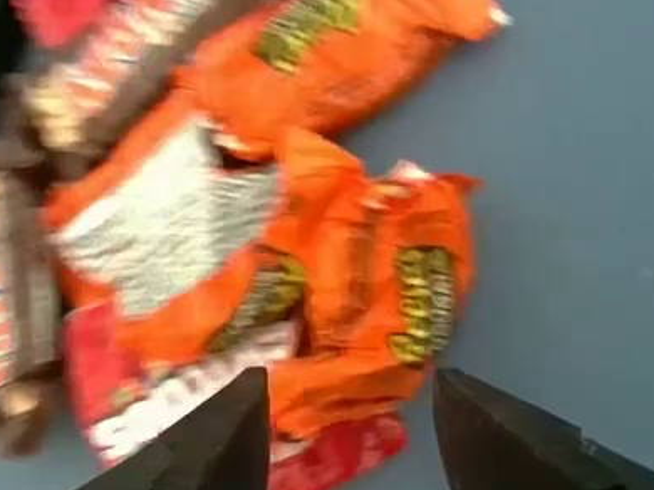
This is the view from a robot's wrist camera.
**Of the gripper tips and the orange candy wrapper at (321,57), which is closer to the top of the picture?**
the orange candy wrapper at (321,57)

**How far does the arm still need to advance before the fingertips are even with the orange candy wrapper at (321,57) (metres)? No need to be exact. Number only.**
0.04

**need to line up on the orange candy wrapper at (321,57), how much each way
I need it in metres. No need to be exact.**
0.01 left, 0.07 up

